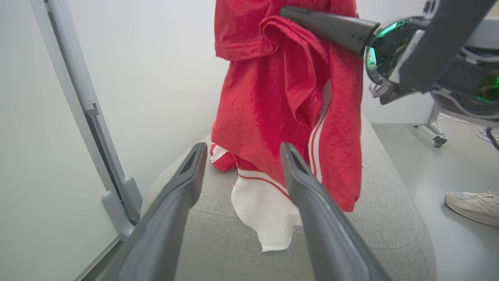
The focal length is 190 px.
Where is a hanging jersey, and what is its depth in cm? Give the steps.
Position in the image: (273, 97)
Edge pixels: (213, 125), (360, 126)
Size in the image = √((360 - 213)² + (126 - 125)²) = 147 px
Actual size ≈ 15.7 cm
Depth = focal length · actual size / size in the image = 190 · 15.7 / 147 = 20.3 cm
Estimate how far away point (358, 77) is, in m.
0.155
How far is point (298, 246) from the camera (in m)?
0.283
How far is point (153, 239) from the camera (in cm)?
5.7
